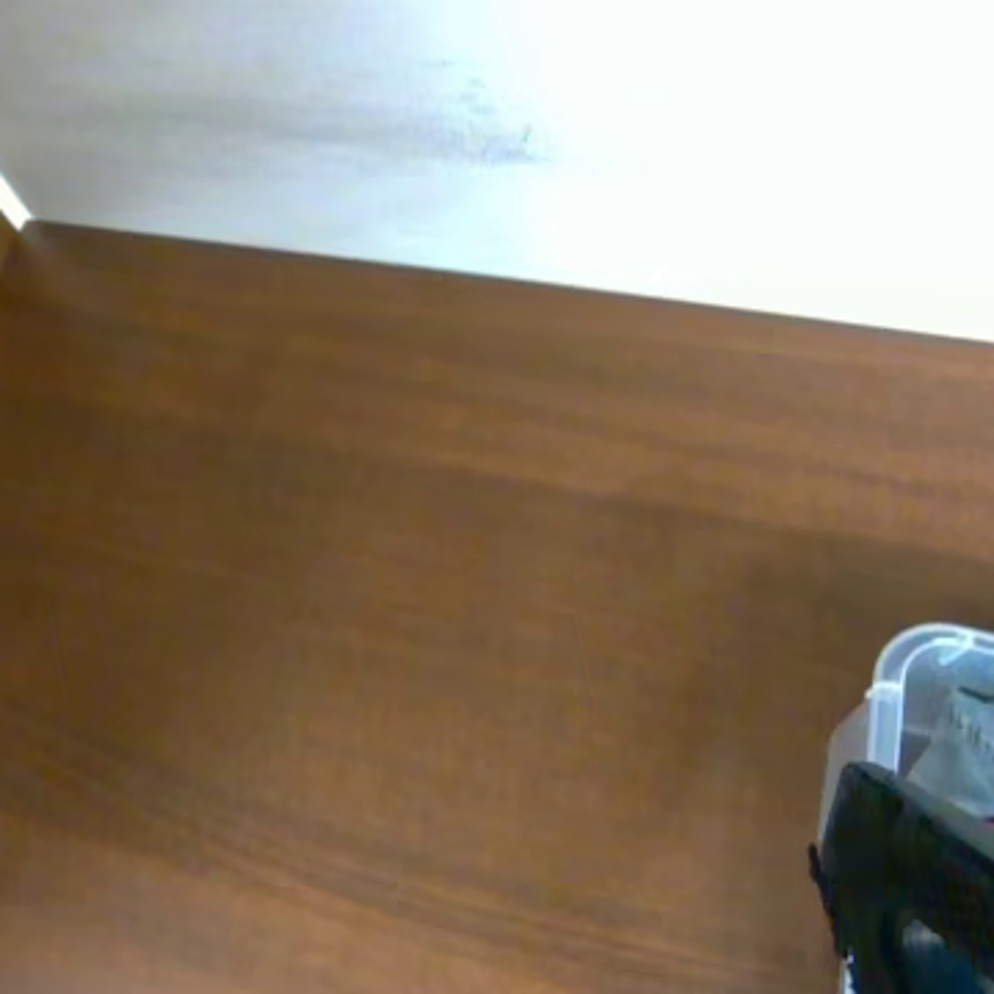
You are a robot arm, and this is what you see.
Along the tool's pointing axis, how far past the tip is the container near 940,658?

Roughly 0.244 m

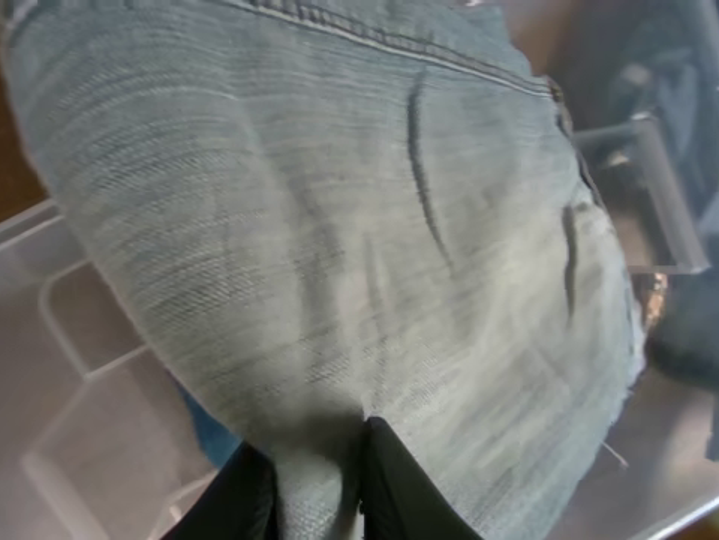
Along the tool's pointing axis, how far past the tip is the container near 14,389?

Roughly 0.183 m

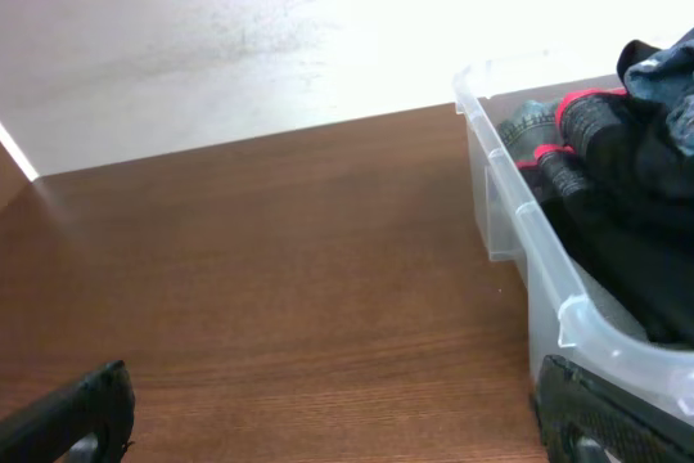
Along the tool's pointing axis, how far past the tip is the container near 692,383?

Roughly 0.019 m

